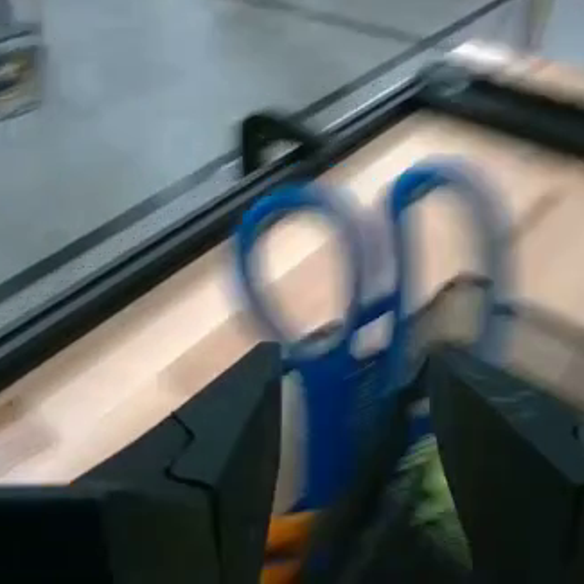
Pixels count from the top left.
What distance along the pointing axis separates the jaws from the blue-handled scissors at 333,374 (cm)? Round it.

4 cm

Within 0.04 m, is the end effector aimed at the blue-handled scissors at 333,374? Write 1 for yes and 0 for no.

1

